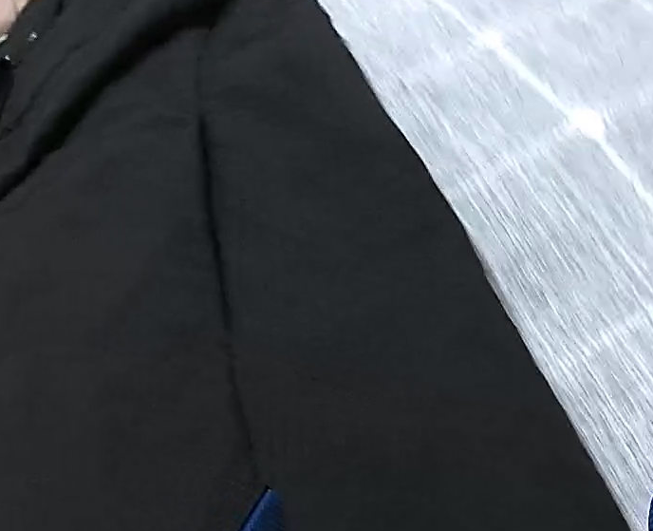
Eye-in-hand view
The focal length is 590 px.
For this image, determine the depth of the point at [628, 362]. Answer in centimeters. 13.6 cm.
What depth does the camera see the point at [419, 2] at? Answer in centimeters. 29.1 cm.
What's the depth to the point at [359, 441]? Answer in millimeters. 148 mm.
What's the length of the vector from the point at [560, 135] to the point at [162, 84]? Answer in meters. 0.222 m.
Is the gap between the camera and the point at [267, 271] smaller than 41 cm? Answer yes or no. Yes.
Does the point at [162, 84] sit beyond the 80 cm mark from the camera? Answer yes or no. No.
